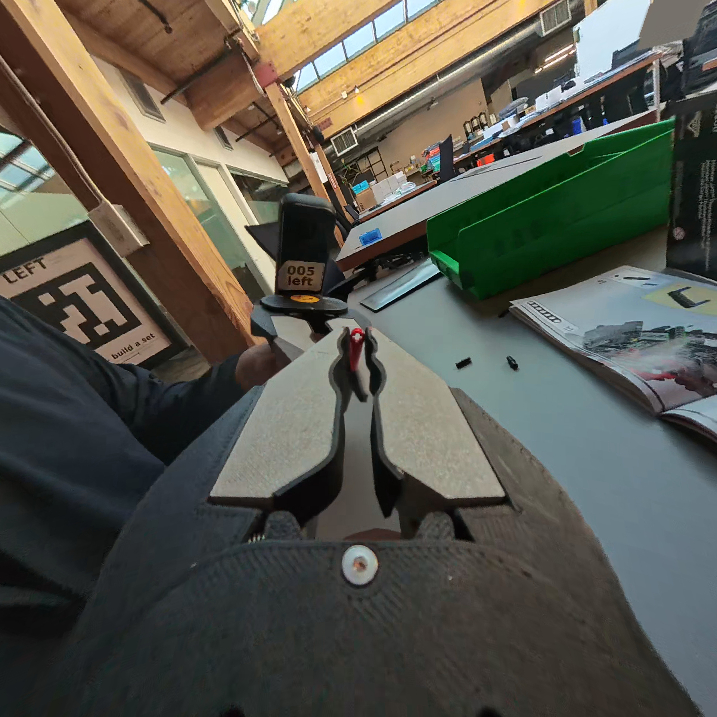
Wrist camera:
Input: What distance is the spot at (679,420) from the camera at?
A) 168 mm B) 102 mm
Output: A)
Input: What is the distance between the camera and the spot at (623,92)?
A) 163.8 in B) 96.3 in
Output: B)
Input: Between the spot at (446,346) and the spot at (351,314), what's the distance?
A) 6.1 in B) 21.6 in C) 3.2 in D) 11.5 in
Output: A)
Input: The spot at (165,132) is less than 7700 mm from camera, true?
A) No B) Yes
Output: B)
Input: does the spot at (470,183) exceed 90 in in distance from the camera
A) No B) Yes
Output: A)
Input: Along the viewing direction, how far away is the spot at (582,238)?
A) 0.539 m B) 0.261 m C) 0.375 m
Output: C)
